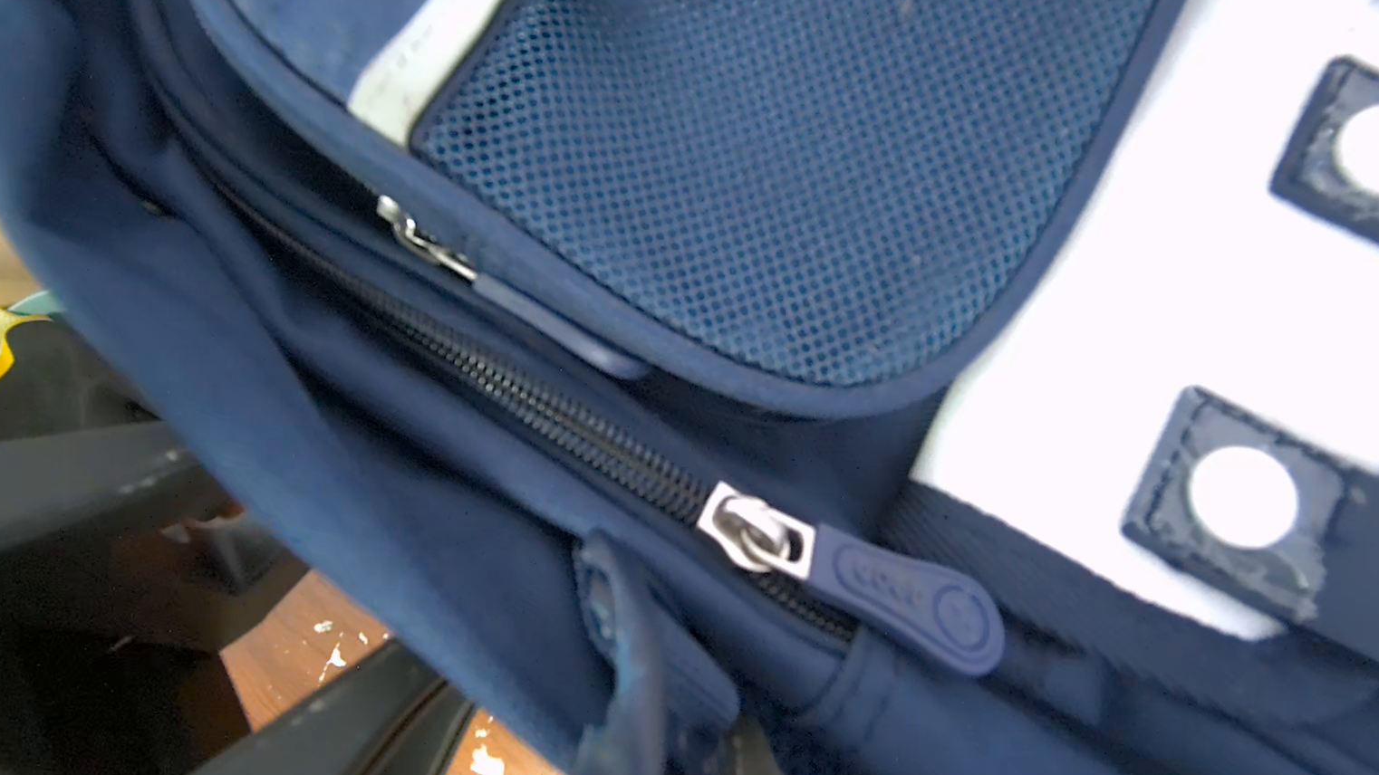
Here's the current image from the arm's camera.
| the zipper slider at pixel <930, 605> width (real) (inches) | 0.4 |
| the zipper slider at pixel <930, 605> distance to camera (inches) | 3.9 |
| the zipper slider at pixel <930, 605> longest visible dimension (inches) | 2.0 |
